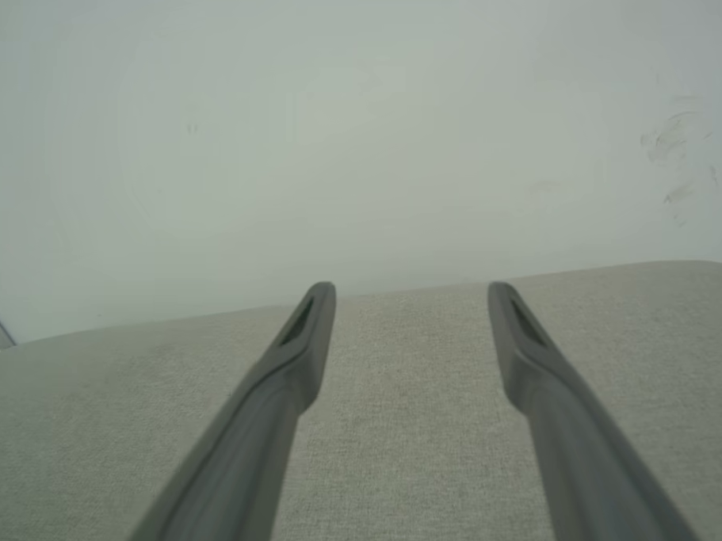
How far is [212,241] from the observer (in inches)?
29.46

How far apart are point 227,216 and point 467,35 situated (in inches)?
19.32

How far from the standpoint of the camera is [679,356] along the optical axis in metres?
0.282

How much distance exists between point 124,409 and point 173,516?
397 mm

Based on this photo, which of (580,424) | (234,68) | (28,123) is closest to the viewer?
(580,424)

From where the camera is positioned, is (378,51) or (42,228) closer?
(378,51)

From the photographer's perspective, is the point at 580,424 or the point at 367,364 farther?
the point at 367,364

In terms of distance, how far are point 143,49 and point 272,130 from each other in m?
0.229

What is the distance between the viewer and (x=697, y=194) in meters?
0.545

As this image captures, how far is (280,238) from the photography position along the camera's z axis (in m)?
0.718

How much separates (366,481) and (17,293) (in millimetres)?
986

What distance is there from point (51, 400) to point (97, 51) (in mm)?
533

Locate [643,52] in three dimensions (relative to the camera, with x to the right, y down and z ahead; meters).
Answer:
(0.395, -0.307, 0.490)

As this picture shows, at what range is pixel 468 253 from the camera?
2.170 feet

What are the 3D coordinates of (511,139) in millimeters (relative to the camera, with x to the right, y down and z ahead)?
(232, -203, 573)

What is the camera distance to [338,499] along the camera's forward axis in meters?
0.246

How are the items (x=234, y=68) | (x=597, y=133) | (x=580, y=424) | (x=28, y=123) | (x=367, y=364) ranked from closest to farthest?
(x=580, y=424) → (x=367, y=364) → (x=597, y=133) → (x=234, y=68) → (x=28, y=123)

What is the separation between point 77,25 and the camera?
0.634 metres

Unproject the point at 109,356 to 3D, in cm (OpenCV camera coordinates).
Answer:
(-31.0, 10.7, 51.2)

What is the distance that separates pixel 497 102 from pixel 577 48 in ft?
0.420

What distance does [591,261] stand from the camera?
62.2cm

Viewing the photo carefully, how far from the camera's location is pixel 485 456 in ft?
0.811
